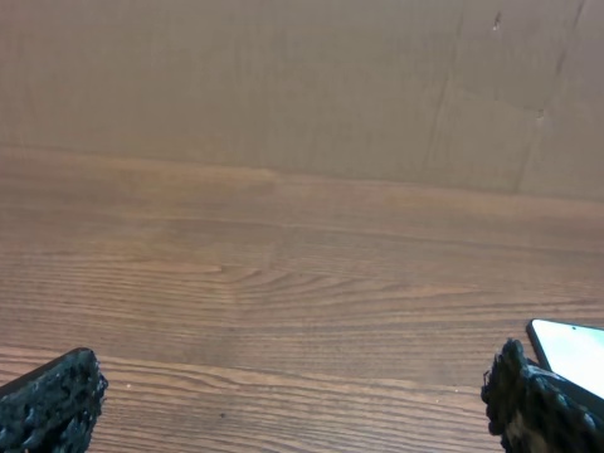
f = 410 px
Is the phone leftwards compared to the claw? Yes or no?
No
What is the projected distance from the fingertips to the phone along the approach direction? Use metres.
0.178 meters
